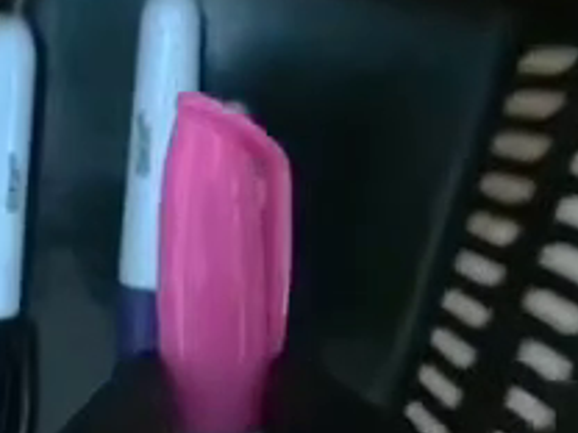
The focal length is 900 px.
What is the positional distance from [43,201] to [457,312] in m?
0.076

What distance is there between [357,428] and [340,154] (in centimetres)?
8.5

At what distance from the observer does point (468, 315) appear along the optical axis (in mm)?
157

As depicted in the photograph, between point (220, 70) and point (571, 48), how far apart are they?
0.056 metres

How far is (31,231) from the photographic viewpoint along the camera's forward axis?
163mm

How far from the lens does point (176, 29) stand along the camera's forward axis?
13.8 cm

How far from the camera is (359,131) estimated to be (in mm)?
163

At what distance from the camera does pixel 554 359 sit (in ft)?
0.428

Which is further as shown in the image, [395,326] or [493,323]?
[395,326]

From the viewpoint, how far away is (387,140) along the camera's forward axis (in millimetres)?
164

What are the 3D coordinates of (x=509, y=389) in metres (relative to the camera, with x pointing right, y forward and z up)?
(0.032, 0.139, -0.026)

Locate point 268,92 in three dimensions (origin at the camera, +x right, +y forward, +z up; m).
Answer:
(-0.004, 0.161, 0.022)

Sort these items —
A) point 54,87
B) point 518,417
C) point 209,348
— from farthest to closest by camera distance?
1. point 54,87
2. point 518,417
3. point 209,348

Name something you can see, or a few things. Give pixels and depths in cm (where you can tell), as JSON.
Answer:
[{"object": "pink cap", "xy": [223, 278], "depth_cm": 9.0}, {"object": "black mesh basket", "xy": [359, 98]}]

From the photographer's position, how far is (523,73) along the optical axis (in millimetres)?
158

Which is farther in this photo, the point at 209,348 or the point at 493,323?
the point at 493,323

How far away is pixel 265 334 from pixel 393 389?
3.22 inches

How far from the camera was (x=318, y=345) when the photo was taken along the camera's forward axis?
0.552 feet
